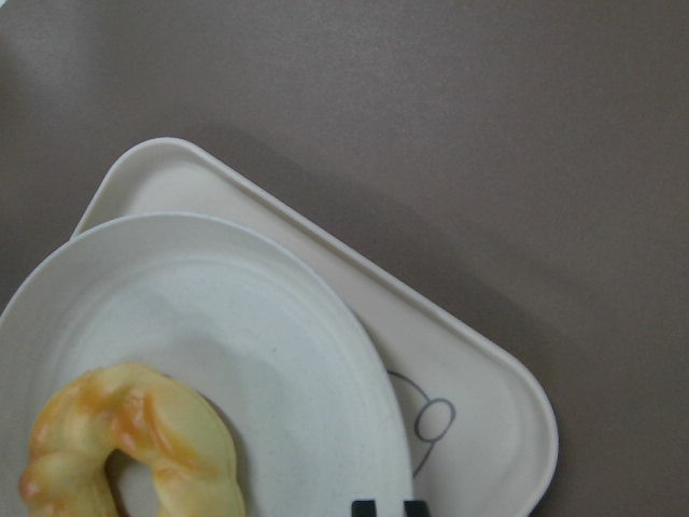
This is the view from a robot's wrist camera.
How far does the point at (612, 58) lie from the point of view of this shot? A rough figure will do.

Maybe 18cm.

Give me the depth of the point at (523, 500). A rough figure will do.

That's 18cm.

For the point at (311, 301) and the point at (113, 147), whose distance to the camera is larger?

The point at (113, 147) is more distant.

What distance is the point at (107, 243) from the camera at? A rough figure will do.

21cm.

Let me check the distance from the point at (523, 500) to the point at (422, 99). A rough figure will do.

Around 16cm.

